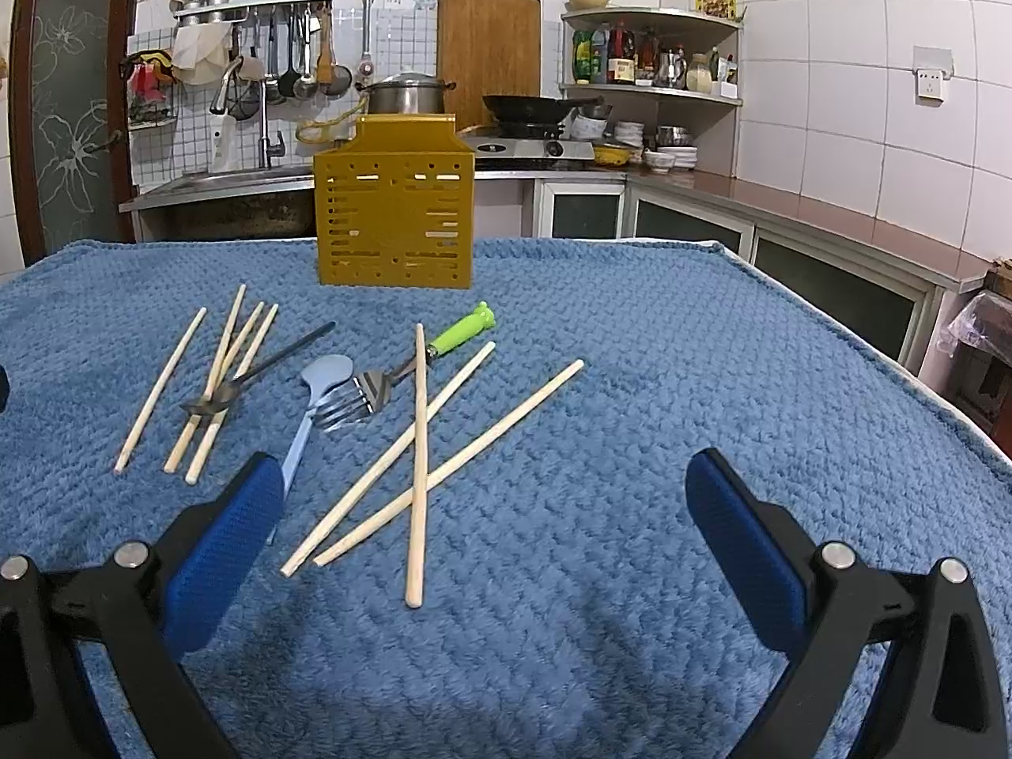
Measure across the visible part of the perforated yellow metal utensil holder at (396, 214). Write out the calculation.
True span ≈ 15.0 cm
Edges: (314, 198), (473, 202)
Apparent span = √((473 - 314)² + (202 - 198)²) = 159 px
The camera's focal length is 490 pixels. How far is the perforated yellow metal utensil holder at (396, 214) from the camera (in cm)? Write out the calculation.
Distance = focal length · true span / apparent span = 490 · 15.0 / 159 = 46.2 cm
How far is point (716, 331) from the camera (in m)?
0.392
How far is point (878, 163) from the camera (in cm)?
107.6
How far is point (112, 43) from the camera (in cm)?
124.3
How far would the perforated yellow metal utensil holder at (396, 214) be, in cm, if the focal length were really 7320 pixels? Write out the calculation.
Distance = focal length · true span / apparent span = 7320 · 15.0 / 159 = 690.6 cm
